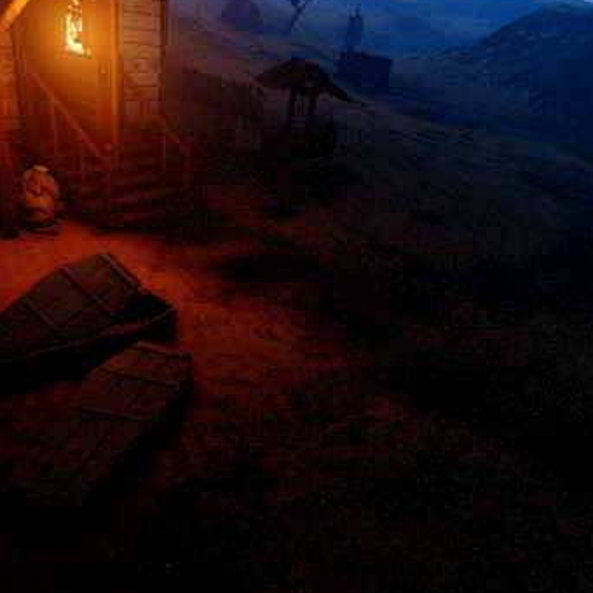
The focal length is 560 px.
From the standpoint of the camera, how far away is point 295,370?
584cm

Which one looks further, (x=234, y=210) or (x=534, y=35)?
(x=534, y=35)

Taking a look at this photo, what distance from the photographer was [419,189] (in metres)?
14.4

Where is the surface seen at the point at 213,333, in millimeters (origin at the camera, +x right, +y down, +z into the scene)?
(-892, 452, 6343)

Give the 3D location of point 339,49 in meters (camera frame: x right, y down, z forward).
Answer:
(4.18, -21.72, 53.17)

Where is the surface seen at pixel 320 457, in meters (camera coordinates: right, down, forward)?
(0.20, 1.34, 4.46)

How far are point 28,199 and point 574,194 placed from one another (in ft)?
52.7

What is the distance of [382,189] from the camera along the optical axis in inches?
539

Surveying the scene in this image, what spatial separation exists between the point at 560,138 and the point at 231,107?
2169 centimetres

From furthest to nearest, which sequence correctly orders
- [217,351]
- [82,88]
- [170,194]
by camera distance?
[170,194]
[82,88]
[217,351]

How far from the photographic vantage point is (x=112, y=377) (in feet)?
15.3

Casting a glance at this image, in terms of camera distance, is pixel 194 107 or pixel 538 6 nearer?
pixel 194 107

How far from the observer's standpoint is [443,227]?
38.5ft

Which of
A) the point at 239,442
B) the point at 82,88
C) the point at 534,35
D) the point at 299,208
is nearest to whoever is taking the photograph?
the point at 239,442

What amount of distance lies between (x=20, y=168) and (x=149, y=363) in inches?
220

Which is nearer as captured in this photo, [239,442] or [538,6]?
[239,442]

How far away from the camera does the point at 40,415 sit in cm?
472

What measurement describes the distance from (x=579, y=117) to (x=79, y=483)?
40364 millimetres

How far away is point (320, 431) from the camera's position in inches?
194

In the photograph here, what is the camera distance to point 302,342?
21.1 ft

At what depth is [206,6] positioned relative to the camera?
2274 inches

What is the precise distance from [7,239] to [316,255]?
165 inches

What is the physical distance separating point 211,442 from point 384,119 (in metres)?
23.1
